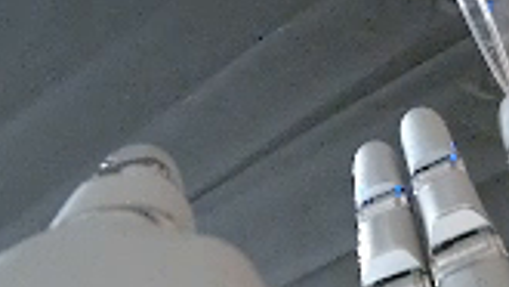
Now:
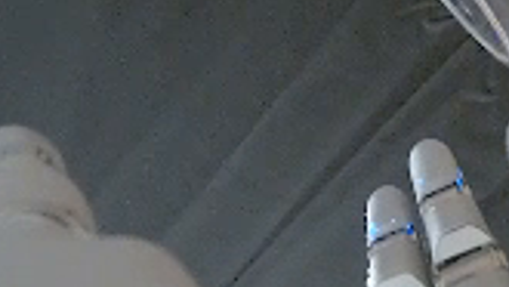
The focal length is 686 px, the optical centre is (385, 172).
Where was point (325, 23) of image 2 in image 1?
out of view
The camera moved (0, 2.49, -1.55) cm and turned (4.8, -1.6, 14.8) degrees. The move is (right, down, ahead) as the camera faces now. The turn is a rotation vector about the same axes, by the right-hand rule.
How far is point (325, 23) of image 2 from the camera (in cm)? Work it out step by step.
Same point in image 1: out of view, so can't triangulate
Estimated depth ≈ 64.3 cm
